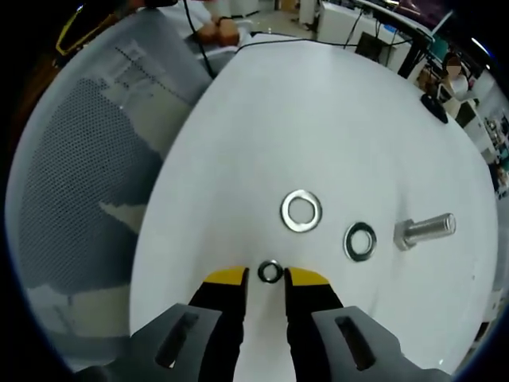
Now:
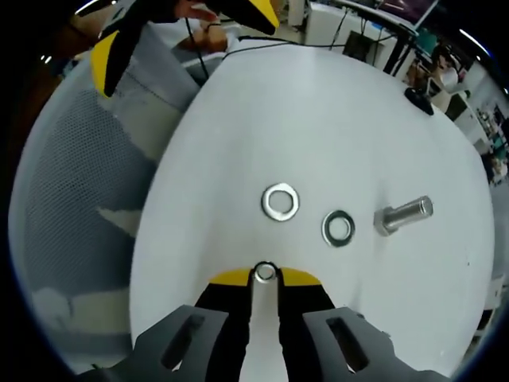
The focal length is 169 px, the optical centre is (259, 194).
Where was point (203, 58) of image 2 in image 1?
[212, 52]
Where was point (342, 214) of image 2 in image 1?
[364, 226]
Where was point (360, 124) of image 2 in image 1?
[381, 129]
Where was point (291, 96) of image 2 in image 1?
[311, 95]
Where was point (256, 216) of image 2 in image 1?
[274, 225]
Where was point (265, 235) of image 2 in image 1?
[282, 248]
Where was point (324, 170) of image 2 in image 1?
[347, 177]
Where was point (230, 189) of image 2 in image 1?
[245, 194]
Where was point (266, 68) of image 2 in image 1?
[283, 63]
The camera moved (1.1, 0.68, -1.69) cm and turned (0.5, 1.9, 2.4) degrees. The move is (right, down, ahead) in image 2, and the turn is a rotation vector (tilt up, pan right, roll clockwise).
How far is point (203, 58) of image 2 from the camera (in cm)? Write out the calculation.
Match in image 1: (212, 52)
Lens distortion: too large to triangulate
Depth ≈ 46.3 cm
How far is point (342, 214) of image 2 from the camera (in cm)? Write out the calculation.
Match in image 1: (364, 226)
Lens distortion: too large to triangulate
Depth ≈ 14.9 cm
